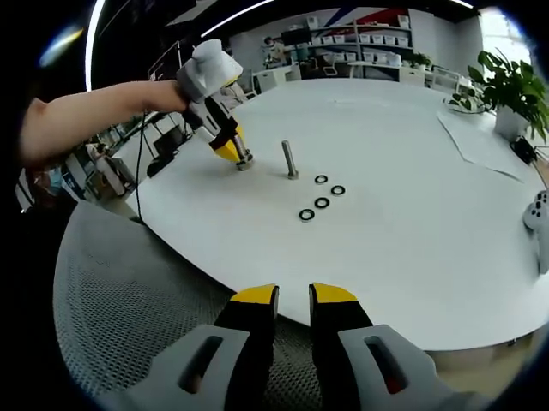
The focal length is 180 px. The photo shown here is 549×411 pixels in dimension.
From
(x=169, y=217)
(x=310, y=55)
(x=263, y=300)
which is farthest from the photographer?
(x=310, y=55)

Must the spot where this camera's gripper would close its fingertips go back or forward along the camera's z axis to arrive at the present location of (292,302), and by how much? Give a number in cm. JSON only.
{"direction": "forward", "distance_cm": 2.3}

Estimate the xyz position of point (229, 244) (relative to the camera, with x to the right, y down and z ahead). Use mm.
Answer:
(-68, 49, 215)

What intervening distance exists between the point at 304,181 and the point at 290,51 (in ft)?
14.712

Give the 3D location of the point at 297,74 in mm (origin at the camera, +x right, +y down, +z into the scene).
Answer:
(286, -2883, 3201)

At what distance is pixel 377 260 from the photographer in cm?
15.7

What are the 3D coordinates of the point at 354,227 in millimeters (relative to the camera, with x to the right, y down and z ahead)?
(79, 25, 191)

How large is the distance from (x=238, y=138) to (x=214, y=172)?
3.72 inches

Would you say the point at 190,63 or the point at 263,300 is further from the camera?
the point at 190,63

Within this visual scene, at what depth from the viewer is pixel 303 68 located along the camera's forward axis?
126.15 inches

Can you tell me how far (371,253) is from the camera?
6.50 inches

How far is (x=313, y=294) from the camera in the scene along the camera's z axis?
0.310ft

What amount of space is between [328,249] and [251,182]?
0.556 feet

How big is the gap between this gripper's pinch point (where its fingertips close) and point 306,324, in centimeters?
5.0

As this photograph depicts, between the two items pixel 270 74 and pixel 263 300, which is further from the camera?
pixel 270 74

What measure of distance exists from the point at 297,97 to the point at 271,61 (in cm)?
386.7

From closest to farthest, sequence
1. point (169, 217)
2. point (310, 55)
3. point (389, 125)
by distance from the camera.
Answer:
point (169, 217) < point (389, 125) < point (310, 55)

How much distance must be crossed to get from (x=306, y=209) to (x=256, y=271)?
9.6 cm

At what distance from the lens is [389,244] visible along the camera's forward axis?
165 millimetres

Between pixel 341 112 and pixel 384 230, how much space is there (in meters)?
0.386

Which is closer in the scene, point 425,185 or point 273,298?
point 273,298

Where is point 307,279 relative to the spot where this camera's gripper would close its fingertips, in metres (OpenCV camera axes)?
(0.011, 0.016, 0.036)

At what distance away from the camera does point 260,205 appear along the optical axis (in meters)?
0.250

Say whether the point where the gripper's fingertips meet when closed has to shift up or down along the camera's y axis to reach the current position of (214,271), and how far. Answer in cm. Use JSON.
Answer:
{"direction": "down", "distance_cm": 2.2}

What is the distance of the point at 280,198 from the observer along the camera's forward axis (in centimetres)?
25.1

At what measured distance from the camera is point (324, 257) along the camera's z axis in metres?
0.176

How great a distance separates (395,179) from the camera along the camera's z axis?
22.5 cm
